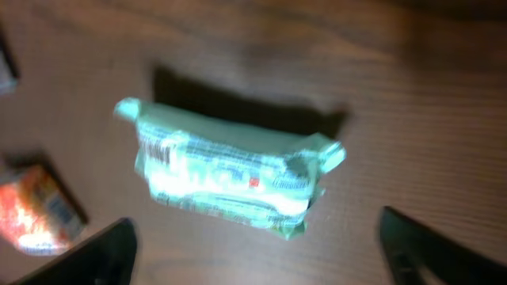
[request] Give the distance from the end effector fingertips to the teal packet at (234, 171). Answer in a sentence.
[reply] Measured from the fingertips, the teal packet at (234, 171) is 4.7 centimetres away.
